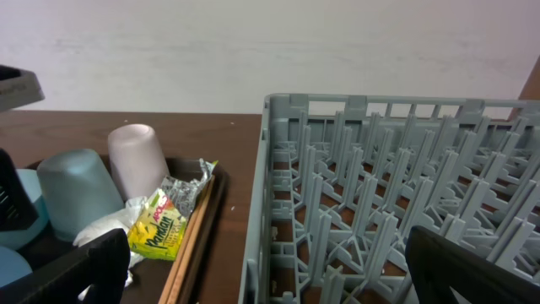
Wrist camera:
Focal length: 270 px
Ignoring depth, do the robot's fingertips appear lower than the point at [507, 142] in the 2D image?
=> Yes
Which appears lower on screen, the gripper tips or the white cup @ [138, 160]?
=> The gripper tips
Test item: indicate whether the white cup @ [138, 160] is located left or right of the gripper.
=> left
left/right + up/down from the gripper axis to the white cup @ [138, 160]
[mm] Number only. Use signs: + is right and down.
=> -159, 78
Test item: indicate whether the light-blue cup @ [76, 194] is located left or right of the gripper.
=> left
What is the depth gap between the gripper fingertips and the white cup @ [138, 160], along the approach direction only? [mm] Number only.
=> 225
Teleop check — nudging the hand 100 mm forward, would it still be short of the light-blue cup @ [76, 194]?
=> Yes
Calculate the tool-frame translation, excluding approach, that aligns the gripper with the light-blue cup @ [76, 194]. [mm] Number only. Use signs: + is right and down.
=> -198, 86
